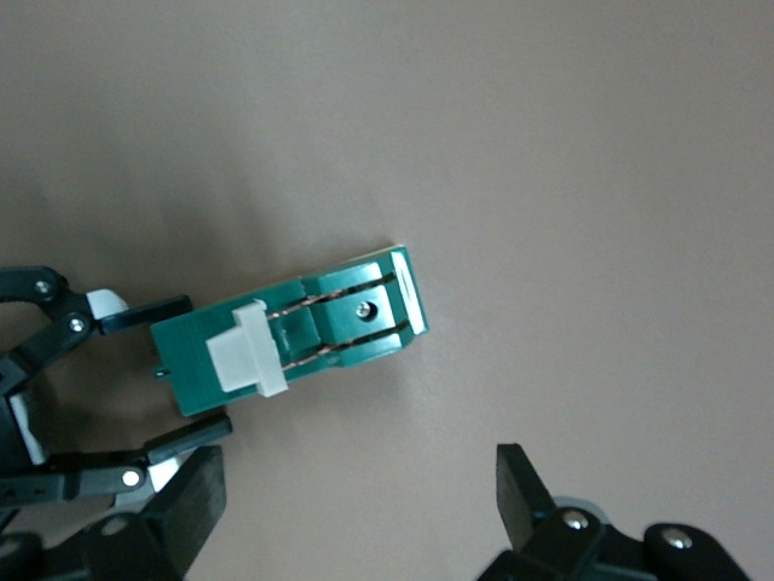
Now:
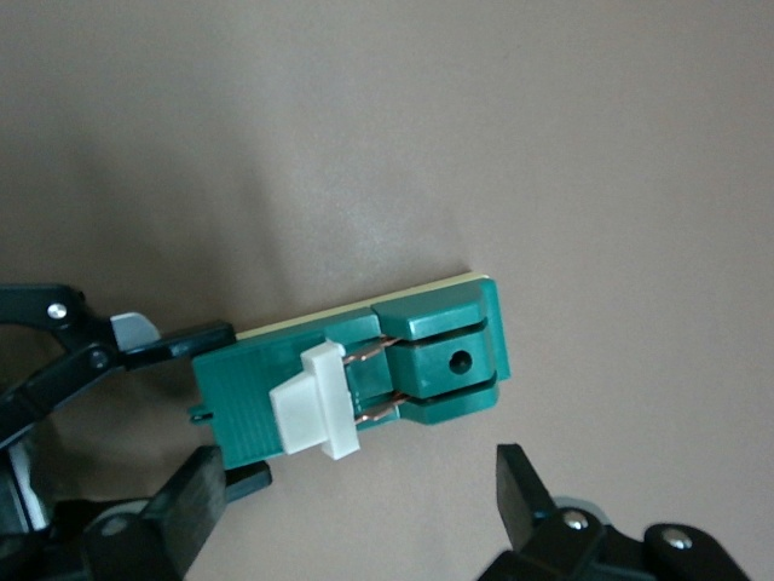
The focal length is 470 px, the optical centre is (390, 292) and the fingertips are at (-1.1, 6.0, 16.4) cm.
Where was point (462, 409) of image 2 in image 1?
[373, 352]
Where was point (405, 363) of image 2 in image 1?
[323, 317]
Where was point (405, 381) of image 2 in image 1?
[326, 333]
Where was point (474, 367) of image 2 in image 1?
[380, 315]
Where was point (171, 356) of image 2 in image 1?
[135, 323]
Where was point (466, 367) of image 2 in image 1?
[372, 315]
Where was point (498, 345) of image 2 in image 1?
[412, 302]
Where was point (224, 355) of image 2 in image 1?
[175, 320]
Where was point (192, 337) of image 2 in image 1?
[154, 307]
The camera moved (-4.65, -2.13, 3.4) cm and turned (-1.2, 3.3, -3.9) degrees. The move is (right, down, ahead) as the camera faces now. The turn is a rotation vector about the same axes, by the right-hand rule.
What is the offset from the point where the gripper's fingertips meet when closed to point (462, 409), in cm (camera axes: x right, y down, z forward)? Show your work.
Same point in image 1: (373, 352)
Lens distortion: small
With the camera's turn undone = (373, 352) rotated by (1.2, -3.3, 3.9) degrees = (342, 340)
Disparity in x = 342 − 462 = -120 px
Pixels from centre = 342 − 390 = -48 px
Depth = (focal length × move right − pixels from centre × move ahead) / disparity = (470 × (-4.65) − (-48) × 3.4) / (-120) = (-2185.5 − (-163.2)) / (-120) = -2022.3 / (-120) = 16.9 cm
Right of the camera = (x − centre x) × depth / focal length = (462 − 390) × 16.9 / 470 = 2.6 cm
Down from the camera = (y − centre y) × depth / focal length = (409 − 292) × 16.9 / 470 = 4.2 cm
Offset = (right, down, depth) − fingertips = (2.6, 4.2, 16.9) − (-1.1, 6.0, 16.4) = (3.7, -1.8, 0.5) cm
Would the fingertips close on that exact spot? maybe
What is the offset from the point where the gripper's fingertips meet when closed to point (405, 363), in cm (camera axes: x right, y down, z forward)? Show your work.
Same point in image 1: (323, 317)
Lens distortion: small
With the camera's turn undone = (323, 317) rotated by (1.2, -3.3, 3.9) degrees = (294, 302)
Disparity in x = 294 − 405 = -111 px
Pixels from centre = 294 − 390 = -96 px
Depth = (focal length × move right − pixels from centre × move ahead) / disparity = (470 × (-4.65) − (-96) × 3.4) / (-111) = (-2185.5 − (-326.4)) / (-111) = -1859.1 / (-111) = 16.7 cm
Right of the camera = (x − centre x) × depth / focal length = (405 − 390) × 16.7 / 470 = 0.5 cm
Down from the camera = (y − centre y) × depth / focal length = (363 − 292) × 16.7 / 470 = 2.5 cm
Offset = (right, down, depth) − fingertips = (0.5, 2.5, 16.7) − (-1.1, 6.0, 16.4) = (1.6, -3.5, 0.3) cm
Would the fingertips close on that exact spot? no
